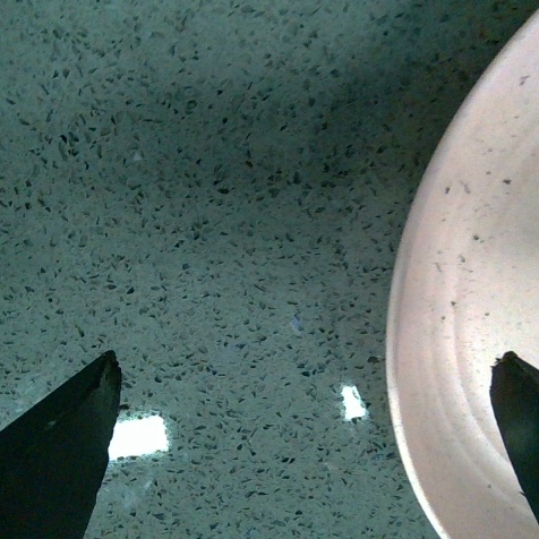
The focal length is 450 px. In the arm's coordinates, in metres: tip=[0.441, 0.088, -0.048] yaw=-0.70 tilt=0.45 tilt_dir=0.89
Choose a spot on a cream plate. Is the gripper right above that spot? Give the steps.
Cream plate: pixel (511, 262)
Where the gripper would land: (291, 331)
Error right in the image ≈ 0.069 m
Error up in the image ≈ 0.024 m
Image right, in the arm's axes = (cos(yaw), sin(yaw)) = (cos(-0.70), sin(-0.70)) = (0.765, -0.644)
Image up, in the arm's axes = (-sin(yaw), cos(yaw)) = (0.644, 0.765)
Move = error right * image right + error up * image up = 0.069 * (0.765, -0.644) + 0.024 * (0.644, 0.765) = (0.068, -0.026) m
New position = tip + move = (0.441, 0.088) + (0.068, -0.026) = (0.509, 0.062) m
Length of the move = sqrt(0.068^2 + (-0.026)^2) = 0.073 m
Lined up (within 0.02 m)? 0.073 >= 0.02, so no
